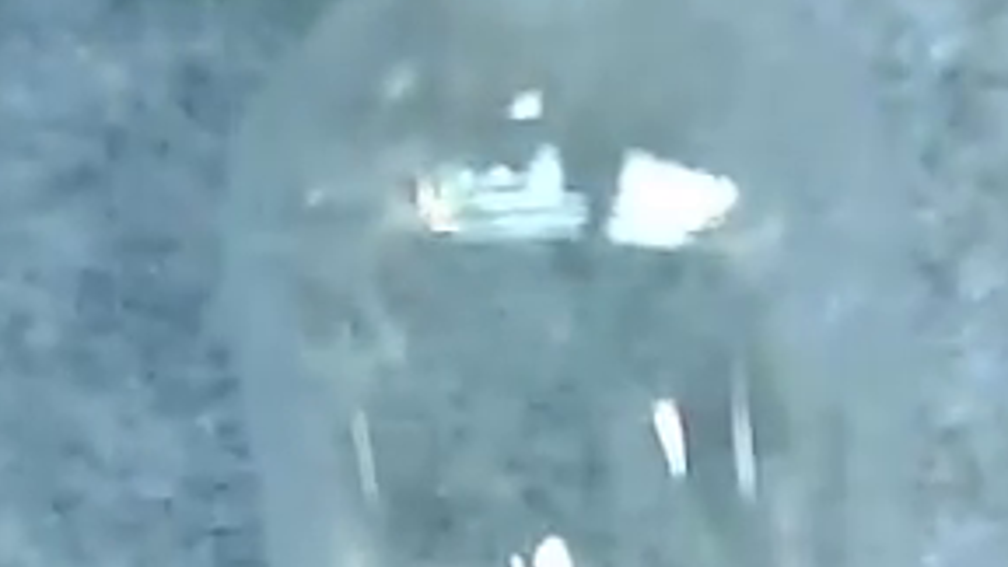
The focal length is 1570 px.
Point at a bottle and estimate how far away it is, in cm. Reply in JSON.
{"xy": [572, 222], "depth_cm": 10.8}
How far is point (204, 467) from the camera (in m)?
0.124
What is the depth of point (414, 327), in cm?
11.1
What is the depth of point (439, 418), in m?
0.114
